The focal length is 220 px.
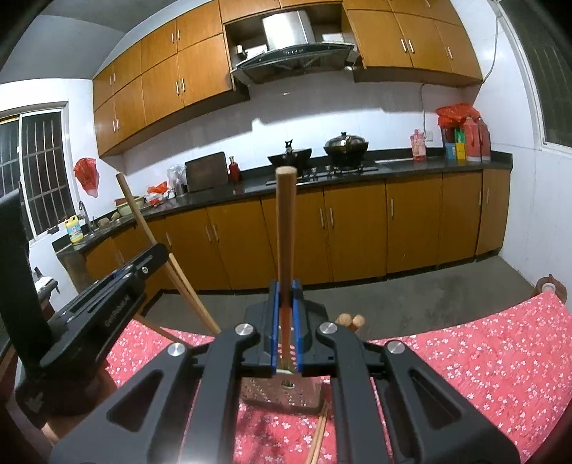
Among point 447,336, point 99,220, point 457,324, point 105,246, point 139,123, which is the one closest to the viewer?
point 447,336

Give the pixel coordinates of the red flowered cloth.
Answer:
(465, 371)

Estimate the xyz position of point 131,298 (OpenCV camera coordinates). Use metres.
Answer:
(-0.081, 0.035, 0.091)

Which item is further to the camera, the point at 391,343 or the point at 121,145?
the point at 121,145

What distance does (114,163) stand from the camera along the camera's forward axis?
1.83 meters

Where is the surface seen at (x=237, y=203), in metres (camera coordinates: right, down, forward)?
(-0.298, -0.181, 1.346)

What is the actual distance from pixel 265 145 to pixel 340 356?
72.95 inches

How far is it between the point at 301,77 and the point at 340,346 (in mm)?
1944

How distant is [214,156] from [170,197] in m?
0.61

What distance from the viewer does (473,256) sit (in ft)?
4.14

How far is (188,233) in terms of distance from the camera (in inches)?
58.27

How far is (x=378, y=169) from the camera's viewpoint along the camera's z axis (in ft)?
4.20

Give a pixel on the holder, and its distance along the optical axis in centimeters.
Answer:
[282, 396], 23.3 centimeters

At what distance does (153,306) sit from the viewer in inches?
63.58

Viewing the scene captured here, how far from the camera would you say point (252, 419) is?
244mm

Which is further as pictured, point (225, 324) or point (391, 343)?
point (225, 324)

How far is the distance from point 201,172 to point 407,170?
165.9 centimetres

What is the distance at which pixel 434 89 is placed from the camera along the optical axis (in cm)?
130.8

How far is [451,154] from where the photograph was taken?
1346 millimetres
